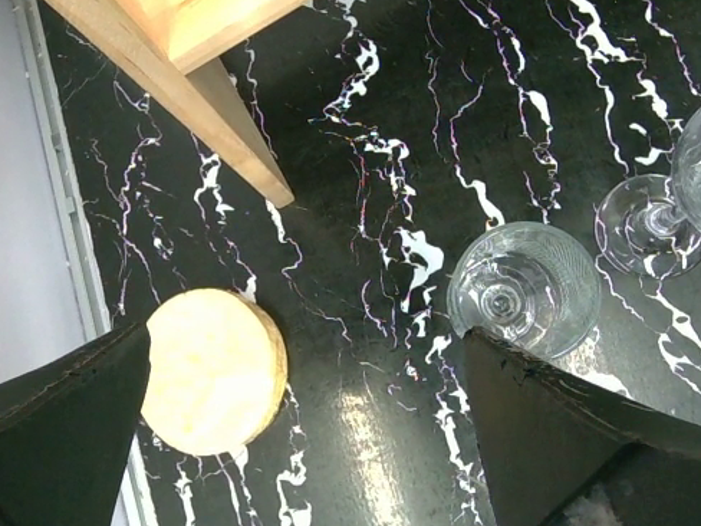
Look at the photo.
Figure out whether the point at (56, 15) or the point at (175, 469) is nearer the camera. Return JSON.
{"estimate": "point at (175, 469)"}
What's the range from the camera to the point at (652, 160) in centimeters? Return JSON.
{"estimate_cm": 38.1}
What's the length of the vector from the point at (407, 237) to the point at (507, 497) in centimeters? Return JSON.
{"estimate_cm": 28.5}
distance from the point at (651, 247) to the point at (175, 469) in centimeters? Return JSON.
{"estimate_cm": 35.6}
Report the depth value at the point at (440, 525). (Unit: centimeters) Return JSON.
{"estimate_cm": 36.7}
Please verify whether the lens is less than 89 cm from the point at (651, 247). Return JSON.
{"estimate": true}
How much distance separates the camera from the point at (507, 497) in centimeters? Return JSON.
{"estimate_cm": 11.8}
